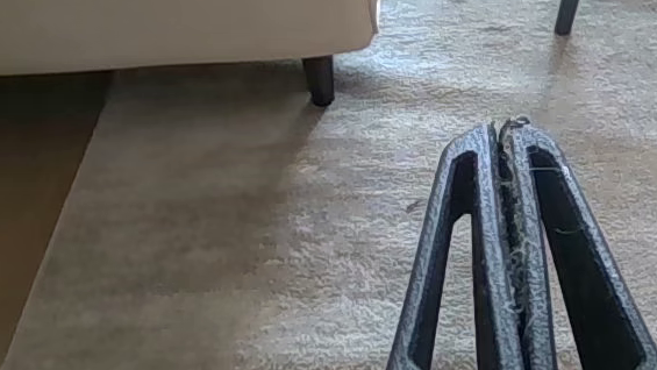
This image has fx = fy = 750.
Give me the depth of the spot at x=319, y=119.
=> 111.5 cm
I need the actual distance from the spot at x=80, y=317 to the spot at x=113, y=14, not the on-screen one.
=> 37.0 cm
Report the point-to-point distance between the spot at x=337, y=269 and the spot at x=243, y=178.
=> 21.2 cm
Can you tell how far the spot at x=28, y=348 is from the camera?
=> 93.7 cm
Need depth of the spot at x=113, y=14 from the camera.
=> 96.6 cm
